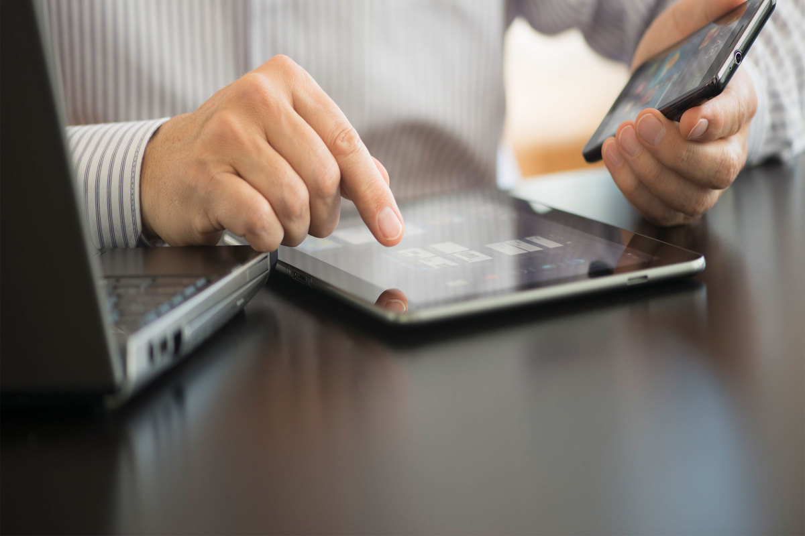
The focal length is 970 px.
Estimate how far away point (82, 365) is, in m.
0.402
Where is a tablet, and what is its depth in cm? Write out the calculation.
Pixel: (479, 257)
Opposite edges: (277, 266), (699, 254)
Span in the image = √((699 − 277)² + (266 − 254)²) = 422 px
True span ≈ 25.0 cm
Depth = focal length × true span / span in the image = 970 × 25.0 / 422 = 57.5 cm
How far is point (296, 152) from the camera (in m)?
0.564
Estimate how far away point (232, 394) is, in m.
0.451
